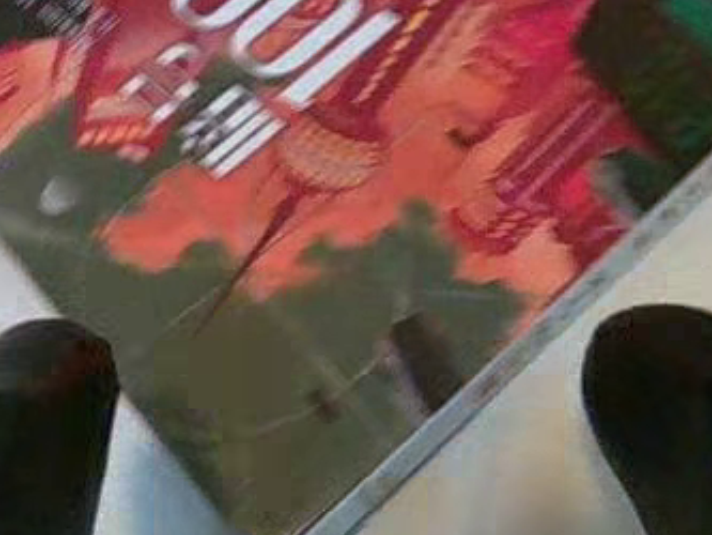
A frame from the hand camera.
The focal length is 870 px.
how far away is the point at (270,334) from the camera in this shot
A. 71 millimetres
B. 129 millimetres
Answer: B
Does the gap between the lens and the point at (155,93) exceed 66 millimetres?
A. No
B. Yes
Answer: B
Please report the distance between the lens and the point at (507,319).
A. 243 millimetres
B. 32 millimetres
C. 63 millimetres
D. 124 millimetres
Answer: D
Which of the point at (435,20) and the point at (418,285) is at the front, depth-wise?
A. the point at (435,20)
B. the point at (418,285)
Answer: B
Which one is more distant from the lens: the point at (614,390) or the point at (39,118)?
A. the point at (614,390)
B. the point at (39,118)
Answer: B
